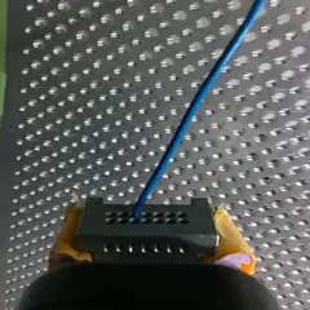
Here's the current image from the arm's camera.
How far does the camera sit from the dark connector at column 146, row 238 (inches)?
4.5 inches
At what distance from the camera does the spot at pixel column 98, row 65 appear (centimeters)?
36.1 centimeters
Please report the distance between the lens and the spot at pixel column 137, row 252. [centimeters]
11.7 centimeters
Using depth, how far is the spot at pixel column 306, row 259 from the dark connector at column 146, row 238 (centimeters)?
34.4 centimeters
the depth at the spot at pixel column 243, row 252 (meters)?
0.118 meters
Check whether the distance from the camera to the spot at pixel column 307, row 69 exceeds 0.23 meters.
yes
